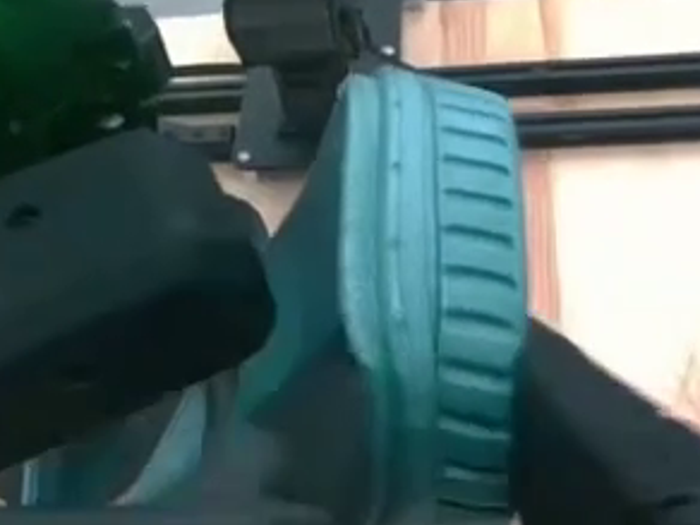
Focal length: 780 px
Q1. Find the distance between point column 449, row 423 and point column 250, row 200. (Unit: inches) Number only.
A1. 20.2

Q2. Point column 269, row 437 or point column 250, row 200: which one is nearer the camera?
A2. point column 269, row 437

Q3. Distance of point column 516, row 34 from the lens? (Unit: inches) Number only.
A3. 25.7

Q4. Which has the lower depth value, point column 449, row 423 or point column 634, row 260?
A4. point column 449, row 423

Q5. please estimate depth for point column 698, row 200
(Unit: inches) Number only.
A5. 21.4

